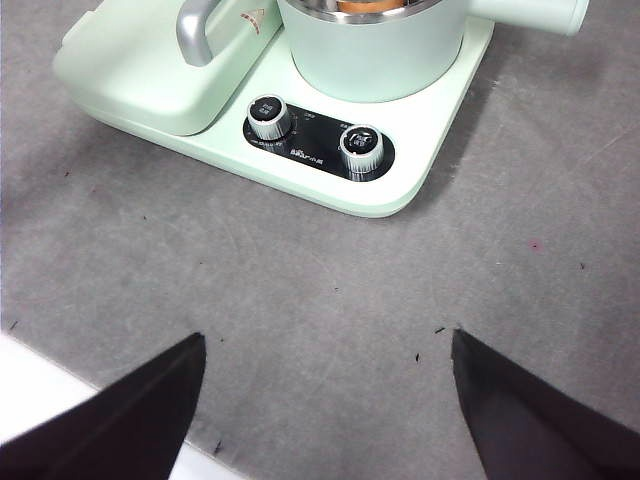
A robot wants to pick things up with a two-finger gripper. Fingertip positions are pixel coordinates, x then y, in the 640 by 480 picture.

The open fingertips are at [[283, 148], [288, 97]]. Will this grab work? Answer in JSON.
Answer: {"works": false, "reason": "blocked"}

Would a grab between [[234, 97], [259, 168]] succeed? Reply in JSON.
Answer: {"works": false, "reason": "slips"}

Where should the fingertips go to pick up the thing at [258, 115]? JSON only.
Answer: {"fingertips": [[258, 89], [284, 159]]}

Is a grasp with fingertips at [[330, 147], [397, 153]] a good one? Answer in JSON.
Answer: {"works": true}

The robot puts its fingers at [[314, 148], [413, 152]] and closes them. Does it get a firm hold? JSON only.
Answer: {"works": true}

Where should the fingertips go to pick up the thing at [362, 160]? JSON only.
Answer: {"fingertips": [[327, 157], [396, 149]]}

